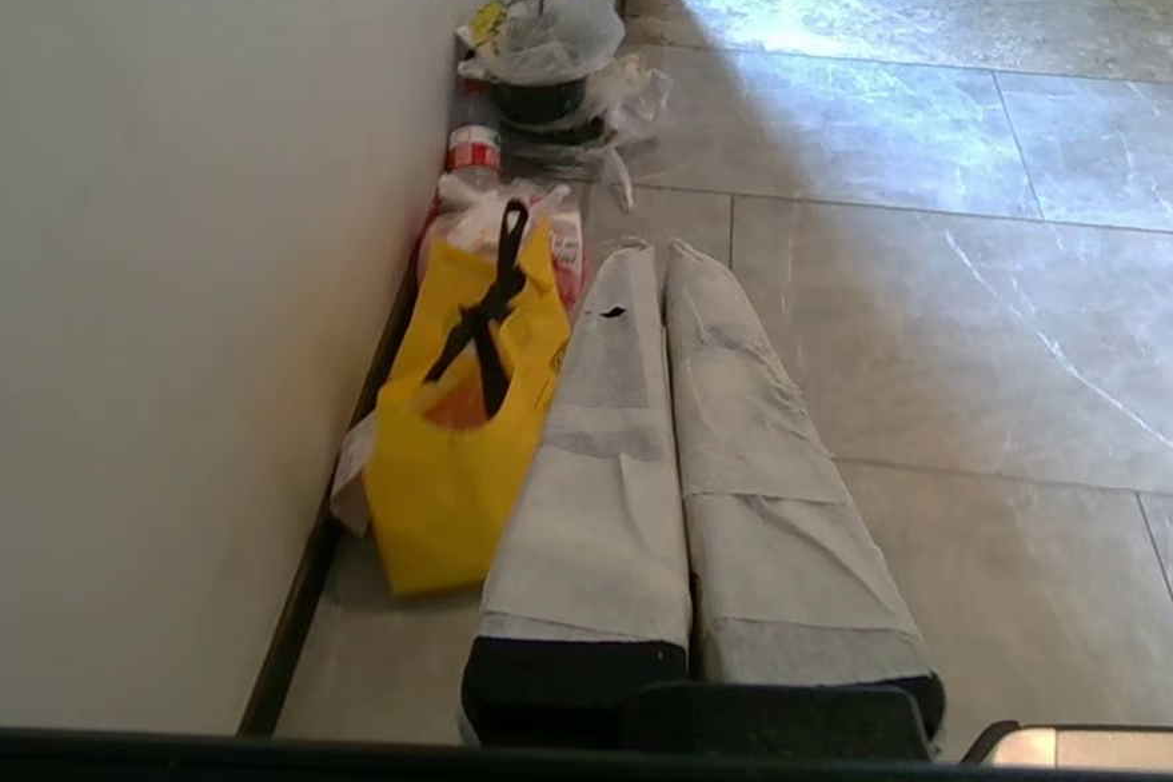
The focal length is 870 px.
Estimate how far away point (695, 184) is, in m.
1.212
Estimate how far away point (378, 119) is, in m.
0.869
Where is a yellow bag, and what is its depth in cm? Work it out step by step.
Location: (489, 324)
Endpoints: (399, 594), (526, 212)
Span in pixels = √((526 − 399)² + (594 − 212)²) = 403 px
True span ≈ 35.7 cm
Depth = focal length × true span ÷ span in pixels = 870 × 35.7 ÷ 403 = 77.1 cm
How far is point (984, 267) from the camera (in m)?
1.097
